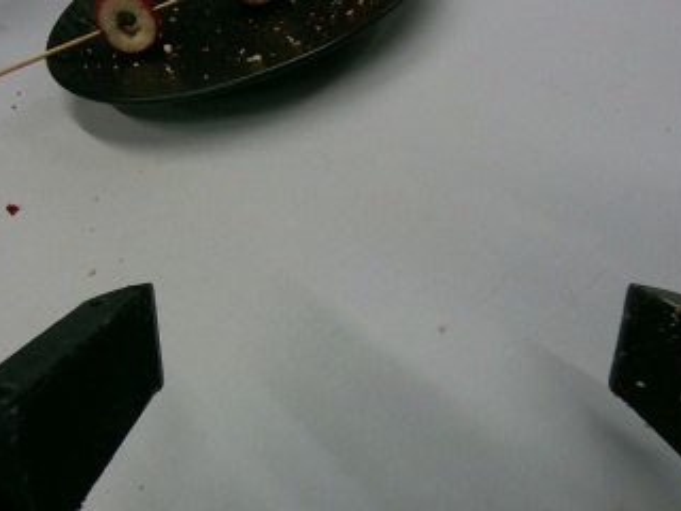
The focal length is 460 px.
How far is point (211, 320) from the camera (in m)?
0.143
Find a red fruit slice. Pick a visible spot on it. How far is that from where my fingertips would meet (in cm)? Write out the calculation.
Where the fingertips would meet: pixel (378, 291), depth ~ 11.2 cm
Red fruit slice: pixel (128, 22), depth ~ 22.6 cm
Ahead = object depth - fingertip depth = 22.6 - 11.2 = 11.4 cm
Right of the fingertips ~ -11.3 cm
Down from the fingertips ~ -12.4 cm
Straight-line distance = sqrt(ahead**2 + right**2 + down**2) = sqrt(11.4**2 + (-11.3)**2 + (-12.4)**2) = 20.3 cm
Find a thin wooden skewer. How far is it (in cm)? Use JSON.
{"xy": [81, 39], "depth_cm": 23.8}
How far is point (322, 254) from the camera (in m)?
0.150
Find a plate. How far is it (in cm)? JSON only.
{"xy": [230, 43], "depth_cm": 22.5}
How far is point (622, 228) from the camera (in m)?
0.132
